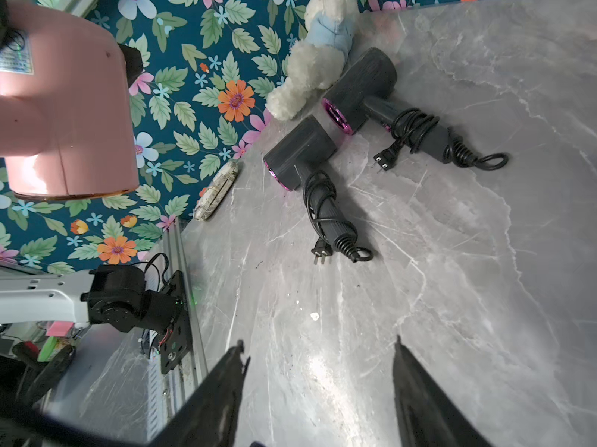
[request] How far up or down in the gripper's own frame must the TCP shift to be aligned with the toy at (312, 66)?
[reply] up: 11.2 cm
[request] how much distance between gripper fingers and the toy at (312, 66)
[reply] ~44.1 cm
